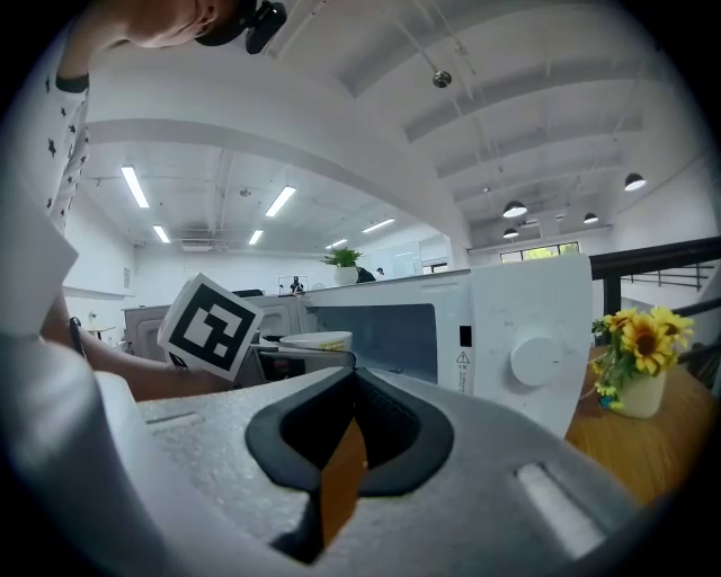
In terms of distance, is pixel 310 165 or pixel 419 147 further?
pixel 419 147

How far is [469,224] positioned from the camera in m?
4.842

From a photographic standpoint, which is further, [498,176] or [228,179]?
[498,176]

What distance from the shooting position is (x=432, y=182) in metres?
3.043

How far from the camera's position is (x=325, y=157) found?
4.187 feet

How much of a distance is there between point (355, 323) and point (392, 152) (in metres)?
2.676

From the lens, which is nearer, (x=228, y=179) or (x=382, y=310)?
(x=382, y=310)

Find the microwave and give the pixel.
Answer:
[528,338]

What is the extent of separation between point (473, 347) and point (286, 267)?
5869 mm

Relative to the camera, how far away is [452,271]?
161 mm

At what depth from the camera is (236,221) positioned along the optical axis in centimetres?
401.5

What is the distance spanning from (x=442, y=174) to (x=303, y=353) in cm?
445.2

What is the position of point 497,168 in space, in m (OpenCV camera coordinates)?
(3.042, -2.626, 2.689)

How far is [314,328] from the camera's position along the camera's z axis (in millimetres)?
380

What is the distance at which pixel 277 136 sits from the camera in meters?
0.971

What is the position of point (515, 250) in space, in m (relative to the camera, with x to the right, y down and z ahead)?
(4.838, -1.132, 4.147)

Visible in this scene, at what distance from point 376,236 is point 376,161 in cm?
347.1

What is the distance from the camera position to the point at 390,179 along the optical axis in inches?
77.89
